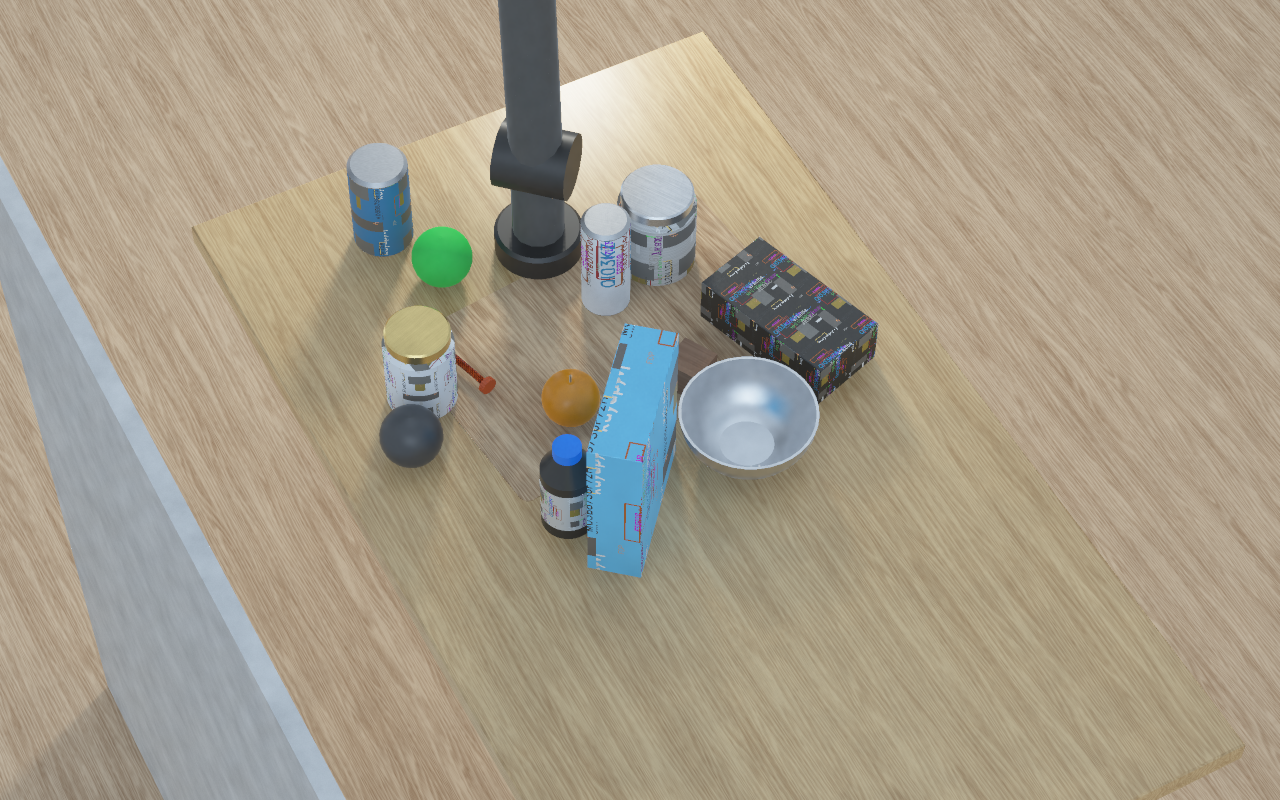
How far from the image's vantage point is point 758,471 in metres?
2.941

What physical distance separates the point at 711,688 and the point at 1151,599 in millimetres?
1223

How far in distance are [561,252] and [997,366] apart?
3.847 ft

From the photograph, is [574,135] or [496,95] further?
[496,95]

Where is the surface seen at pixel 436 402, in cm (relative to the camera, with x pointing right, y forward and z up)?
(-21.3, 301.4, -0.3)

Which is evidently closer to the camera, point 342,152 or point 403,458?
point 403,458

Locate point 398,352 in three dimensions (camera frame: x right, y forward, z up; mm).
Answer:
(-248, 2954, 49)

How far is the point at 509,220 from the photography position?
10.386 feet

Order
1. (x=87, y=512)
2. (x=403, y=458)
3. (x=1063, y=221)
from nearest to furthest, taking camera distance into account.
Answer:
(x=403, y=458) < (x=87, y=512) < (x=1063, y=221)

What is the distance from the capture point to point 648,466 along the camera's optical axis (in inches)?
110.87

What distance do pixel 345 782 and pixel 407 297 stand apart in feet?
2.771

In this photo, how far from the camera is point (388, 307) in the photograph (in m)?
3.136

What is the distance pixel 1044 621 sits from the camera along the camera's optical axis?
2898 mm

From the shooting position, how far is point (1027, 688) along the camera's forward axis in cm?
285.0

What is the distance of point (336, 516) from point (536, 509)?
41.13 inches

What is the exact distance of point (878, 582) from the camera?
292.4 centimetres

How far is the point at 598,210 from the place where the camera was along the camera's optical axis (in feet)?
9.989
